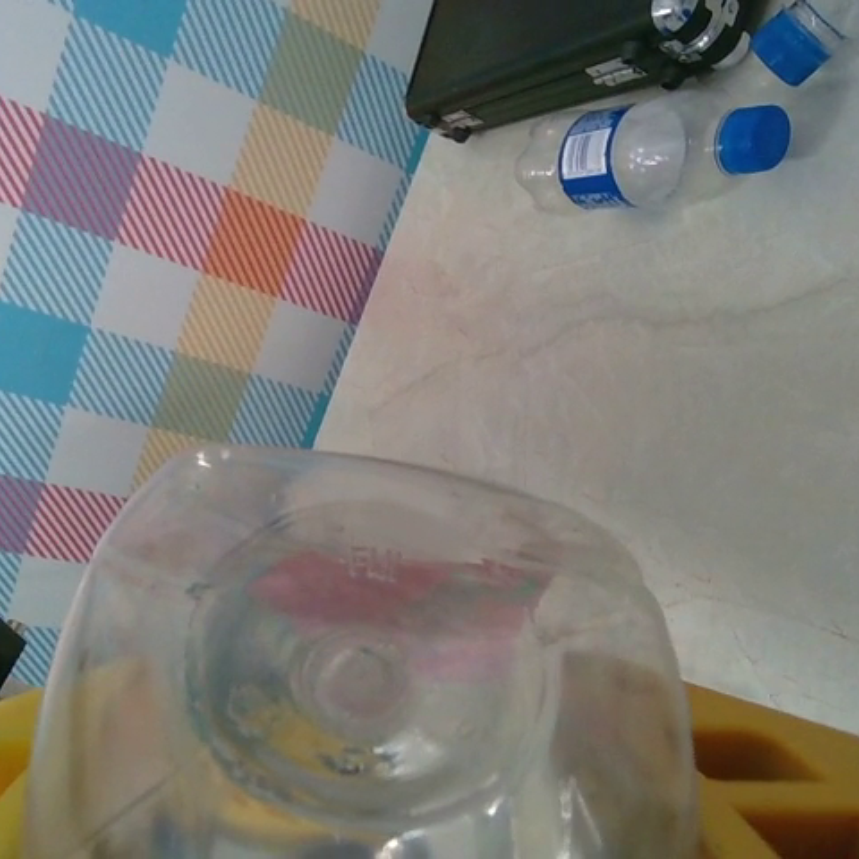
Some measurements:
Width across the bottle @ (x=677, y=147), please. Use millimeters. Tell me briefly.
The physical width of the bottle @ (x=677, y=147) comes out to 55 mm.
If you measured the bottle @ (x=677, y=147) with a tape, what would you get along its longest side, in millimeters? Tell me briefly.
The estimated length of the bottle @ (x=677, y=147) is 155 mm.
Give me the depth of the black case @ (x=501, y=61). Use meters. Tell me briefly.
The z-distance from the camera to the black case @ (x=501, y=61) is 0.476 m.
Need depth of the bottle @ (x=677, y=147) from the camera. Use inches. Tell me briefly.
The estimated depth of the bottle @ (x=677, y=147) from the camera is 13.9 in.
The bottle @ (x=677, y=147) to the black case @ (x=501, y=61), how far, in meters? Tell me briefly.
The straight-line distance between the bottle @ (x=677, y=147) and the black case @ (x=501, y=61) is 0.175 m.
